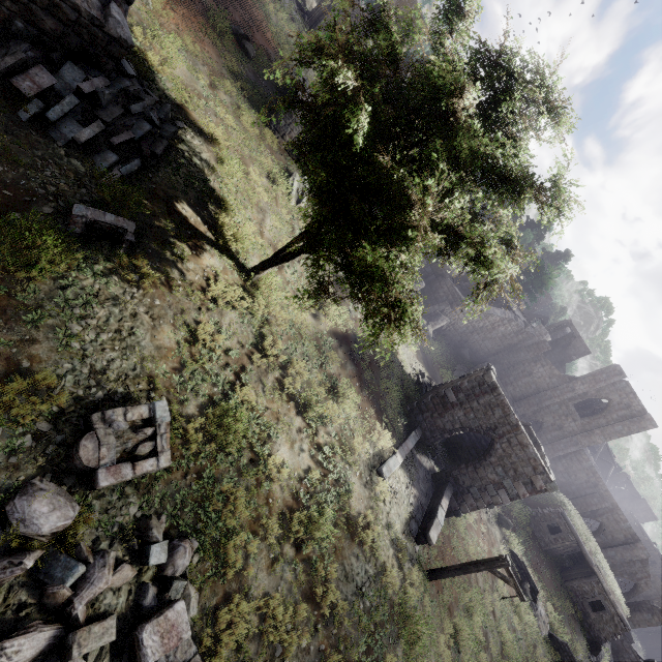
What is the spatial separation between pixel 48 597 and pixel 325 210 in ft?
26.6

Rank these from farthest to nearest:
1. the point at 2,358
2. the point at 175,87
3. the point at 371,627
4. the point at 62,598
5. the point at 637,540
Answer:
the point at 637,540 → the point at 175,87 → the point at 371,627 → the point at 2,358 → the point at 62,598

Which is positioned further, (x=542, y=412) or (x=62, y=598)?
(x=542, y=412)

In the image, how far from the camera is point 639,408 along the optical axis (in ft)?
97.5

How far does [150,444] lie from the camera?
21.9 ft

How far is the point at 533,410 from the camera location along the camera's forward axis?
109 feet

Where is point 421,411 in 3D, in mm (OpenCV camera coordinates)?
(4935, 4371, 18047)

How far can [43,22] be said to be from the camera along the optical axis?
25.3ft

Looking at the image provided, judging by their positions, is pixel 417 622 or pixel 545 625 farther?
pixel 545 625

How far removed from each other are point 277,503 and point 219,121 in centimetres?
1550

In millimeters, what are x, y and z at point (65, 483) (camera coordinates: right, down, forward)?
(-4590, 2640, 5727)

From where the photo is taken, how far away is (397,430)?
51.4 feet

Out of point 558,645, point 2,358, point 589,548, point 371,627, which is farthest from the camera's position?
point 589,548

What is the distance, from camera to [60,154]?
26.6ft

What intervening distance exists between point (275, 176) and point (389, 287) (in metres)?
13.6

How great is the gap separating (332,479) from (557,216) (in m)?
9.87

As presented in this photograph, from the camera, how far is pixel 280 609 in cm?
785

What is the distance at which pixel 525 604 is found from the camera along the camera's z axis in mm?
20859

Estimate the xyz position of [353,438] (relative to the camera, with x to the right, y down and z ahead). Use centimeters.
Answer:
(86, 414, 1279)

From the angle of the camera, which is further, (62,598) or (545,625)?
(545,625)

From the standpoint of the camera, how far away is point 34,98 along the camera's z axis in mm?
7879

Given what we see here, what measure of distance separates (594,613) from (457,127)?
34699 millimetres

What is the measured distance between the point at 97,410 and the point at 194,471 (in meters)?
2.54
